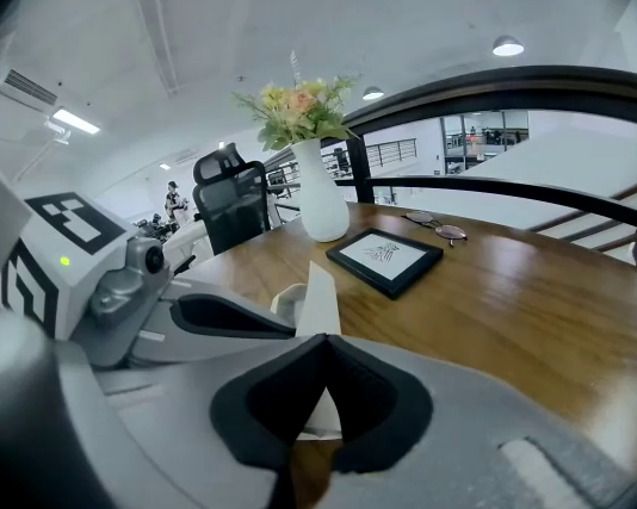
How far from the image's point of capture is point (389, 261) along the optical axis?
0.787 ft

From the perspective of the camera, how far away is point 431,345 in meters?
0.135

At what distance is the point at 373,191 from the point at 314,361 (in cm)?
60.8

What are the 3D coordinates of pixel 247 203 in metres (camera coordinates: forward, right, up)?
(0.947, -0.395, 0.281)

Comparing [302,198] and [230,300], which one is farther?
[302,198]

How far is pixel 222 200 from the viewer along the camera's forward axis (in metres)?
0.960

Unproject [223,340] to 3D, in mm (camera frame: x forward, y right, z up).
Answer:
(91, -54, -48)

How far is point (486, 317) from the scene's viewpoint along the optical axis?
13.1cm

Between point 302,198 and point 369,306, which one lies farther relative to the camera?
point 302,198

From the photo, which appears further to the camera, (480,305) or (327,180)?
(327,180)

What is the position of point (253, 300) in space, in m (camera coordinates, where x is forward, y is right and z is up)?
(0.269, -0.101, -0.072)

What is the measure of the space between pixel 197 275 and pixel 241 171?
715 mm

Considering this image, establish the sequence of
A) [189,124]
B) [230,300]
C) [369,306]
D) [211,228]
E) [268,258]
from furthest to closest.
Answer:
[189,124]
[211,228]
[268,258]
[369,306]
[230,300]

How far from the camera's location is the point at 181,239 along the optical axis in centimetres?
97.7

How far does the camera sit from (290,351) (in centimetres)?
8.2

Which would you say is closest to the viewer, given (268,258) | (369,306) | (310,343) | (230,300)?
(310,343)

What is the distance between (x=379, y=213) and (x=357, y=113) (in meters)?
0.318

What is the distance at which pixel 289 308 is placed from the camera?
226 millimetres

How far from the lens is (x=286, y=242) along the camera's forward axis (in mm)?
432

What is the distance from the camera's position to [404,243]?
268 mm

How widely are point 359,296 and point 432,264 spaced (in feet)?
0.352

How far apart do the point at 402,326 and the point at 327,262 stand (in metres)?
0.166

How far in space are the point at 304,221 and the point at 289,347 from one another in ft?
0.993
